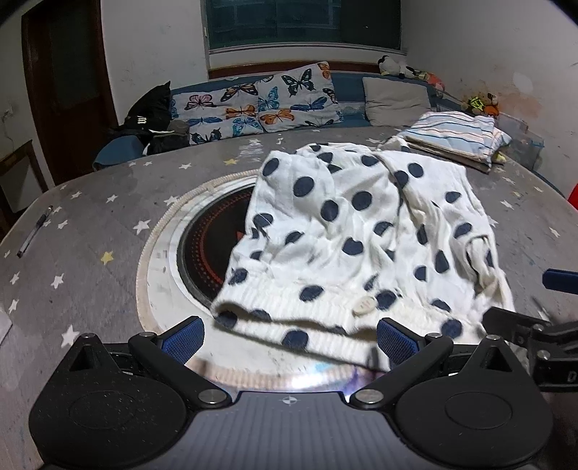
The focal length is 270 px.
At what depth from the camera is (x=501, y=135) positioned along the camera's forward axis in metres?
0.41

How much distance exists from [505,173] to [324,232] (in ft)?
1.54

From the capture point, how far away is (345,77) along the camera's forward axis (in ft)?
5.67

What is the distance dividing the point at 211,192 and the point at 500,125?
6.238ft

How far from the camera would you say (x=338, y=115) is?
1.77 metres

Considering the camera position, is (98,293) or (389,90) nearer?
(98,293)

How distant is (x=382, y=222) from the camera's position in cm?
24.7

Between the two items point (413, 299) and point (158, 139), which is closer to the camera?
point (413, 299)

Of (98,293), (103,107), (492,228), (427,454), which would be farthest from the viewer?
(103,107)

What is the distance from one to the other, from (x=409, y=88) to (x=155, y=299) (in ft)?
7.79

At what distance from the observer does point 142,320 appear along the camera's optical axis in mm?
195

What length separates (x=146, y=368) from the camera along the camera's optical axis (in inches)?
2.95

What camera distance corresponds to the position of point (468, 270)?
19.6cm

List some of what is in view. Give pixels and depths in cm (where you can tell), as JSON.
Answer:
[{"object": "star-patterned table", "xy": [90, 231], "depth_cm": 29.9}, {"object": "pen", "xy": [34, 231]}, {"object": "spotted shorts", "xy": [361, 246], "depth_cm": 23.2}]

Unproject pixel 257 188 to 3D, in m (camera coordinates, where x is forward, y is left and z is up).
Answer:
(0.287, 0.038, 0.072)

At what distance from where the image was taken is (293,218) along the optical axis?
0.27m

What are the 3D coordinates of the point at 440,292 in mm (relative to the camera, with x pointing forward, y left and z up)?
(186, -117, -30)

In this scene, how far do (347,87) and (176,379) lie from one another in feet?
7.26
